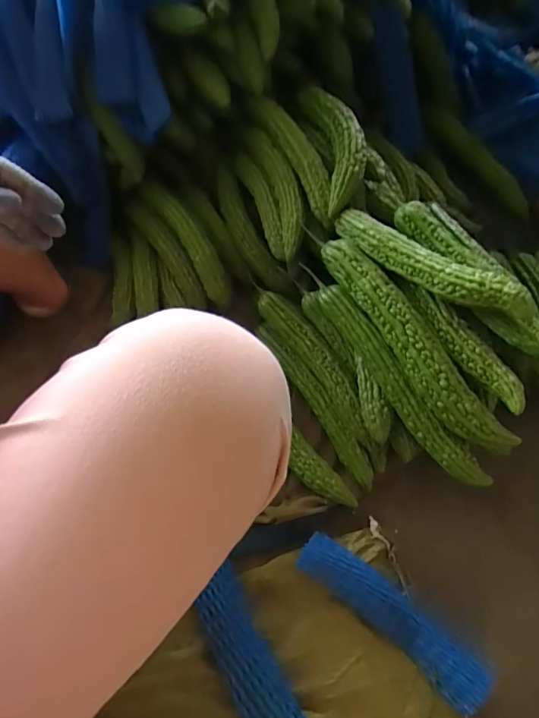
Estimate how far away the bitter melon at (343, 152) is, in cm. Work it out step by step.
Opposite edges: (309, 86), (342, 210)
Physical size ≈ 19.2 cm
Size in the image = √((342 - 309)² + (210 - 86)²) = 128 px
Focal length ≈ 430 px
Depth = focal length × physical size / size in the image = 430 × 19.2 / 128 = 64.5 cm
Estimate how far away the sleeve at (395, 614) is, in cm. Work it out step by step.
Opposite edges: (309, 540), (484, 701)
Physical size ≈ 28.2 cm
Size in the image = √((484 - 309)² + (701 - 540)²) = 238 px
Depth = focal length × physical size / size in the image = 430 × 28.2 / 238 = 50.9 cm
